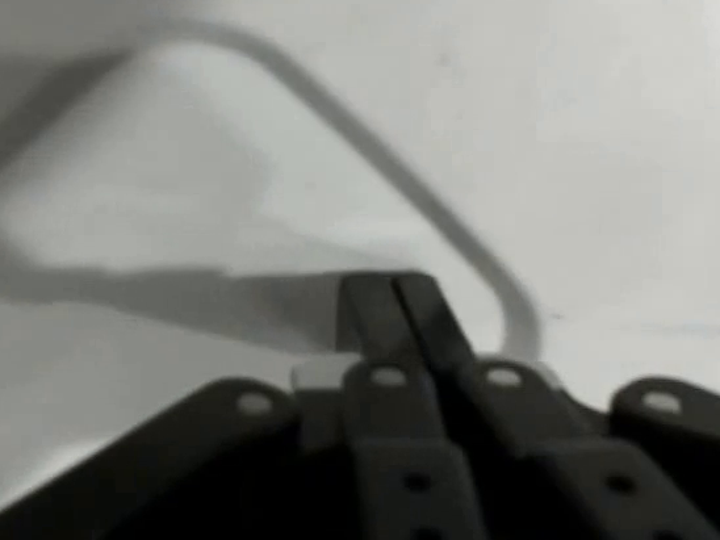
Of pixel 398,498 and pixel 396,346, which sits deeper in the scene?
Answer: pixel 396,346
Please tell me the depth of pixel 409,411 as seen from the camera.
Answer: 12.3 cm
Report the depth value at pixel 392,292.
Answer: 15.9 cm
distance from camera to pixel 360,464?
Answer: 10.3 cm
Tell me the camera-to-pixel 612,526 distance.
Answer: 9.7 cm
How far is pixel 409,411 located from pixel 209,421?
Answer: 2.5 cm
